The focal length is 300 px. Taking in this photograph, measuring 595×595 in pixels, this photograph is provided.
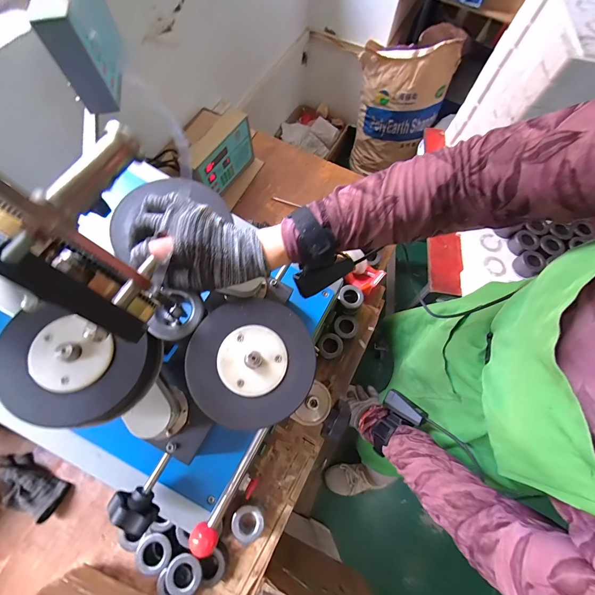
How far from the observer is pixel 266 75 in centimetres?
147.2

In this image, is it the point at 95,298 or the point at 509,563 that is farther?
the point at 509,563

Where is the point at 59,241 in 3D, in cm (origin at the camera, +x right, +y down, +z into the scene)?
(-17.8, -4.2, 22.4)

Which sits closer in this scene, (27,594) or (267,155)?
(27,594)

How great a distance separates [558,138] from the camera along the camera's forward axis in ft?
0.724

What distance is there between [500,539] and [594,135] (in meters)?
0.371

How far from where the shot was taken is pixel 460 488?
38.2 cm

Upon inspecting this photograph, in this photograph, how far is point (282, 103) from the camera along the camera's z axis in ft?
5.184

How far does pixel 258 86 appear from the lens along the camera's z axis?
4.933 ft

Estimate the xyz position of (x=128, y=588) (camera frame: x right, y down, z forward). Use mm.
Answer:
(-306, 528, 541)

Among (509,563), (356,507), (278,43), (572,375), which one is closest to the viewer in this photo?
(572,375)

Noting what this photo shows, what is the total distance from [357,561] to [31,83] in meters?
1.661

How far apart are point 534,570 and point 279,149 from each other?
3.205ft

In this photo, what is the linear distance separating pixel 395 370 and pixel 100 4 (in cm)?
105.8

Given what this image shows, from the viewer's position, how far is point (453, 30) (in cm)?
115.3

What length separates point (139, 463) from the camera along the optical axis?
1.500 feet

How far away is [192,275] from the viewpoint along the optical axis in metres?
0.299

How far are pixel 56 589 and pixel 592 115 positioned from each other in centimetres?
87.7

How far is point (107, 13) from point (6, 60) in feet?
0.707

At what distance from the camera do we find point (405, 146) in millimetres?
1389

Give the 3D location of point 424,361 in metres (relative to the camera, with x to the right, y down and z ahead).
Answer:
(0.234, 0.117, 0.547)

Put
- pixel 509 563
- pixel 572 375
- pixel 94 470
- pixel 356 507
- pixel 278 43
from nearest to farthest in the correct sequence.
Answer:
1. pixel 572 375
2. pixel 509 563
3. pixel 94 470
4. pixel 356 507
5. pixel 278 43

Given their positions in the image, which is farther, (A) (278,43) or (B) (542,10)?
(A) (278,43)
